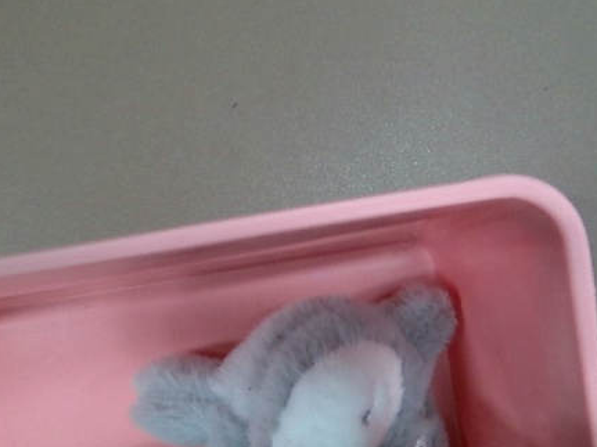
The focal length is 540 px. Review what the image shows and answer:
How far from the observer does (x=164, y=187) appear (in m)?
0.20

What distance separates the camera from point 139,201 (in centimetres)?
20.0

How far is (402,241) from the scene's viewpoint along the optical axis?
18.7 centimetres

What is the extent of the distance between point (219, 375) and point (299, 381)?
0.03 meters

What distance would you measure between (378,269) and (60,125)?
0.410 ft

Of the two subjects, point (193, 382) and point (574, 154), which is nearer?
point (193, 382)

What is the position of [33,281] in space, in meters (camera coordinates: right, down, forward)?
(-0.061, 0.014, 0.129)

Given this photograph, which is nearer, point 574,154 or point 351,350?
point 351,350

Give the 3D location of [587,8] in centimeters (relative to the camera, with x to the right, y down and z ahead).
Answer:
(10.7, -7.9, 19.3)

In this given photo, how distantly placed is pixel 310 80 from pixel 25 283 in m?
0.12

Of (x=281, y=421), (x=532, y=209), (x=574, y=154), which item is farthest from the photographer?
(x=574, y=154)

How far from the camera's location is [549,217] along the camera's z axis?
0.09 metres

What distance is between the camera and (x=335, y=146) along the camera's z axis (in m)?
0.20

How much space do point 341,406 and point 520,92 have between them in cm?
13.4

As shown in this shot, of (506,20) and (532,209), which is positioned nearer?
(532,209)

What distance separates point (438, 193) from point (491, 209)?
0.059ft

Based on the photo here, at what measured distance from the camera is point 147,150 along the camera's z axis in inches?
7.89

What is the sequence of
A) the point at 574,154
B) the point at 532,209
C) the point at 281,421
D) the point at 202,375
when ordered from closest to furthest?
the point at 532,209 → the point at 281,421 → the point at 202,375 → the point at 574,154

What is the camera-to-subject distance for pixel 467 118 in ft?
0.64

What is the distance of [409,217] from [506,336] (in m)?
0.04

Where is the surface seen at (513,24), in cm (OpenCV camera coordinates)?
(7.9, -7.3, 19.4)

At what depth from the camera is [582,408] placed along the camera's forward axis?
0.308ft

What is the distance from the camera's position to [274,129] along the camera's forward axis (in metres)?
0.20
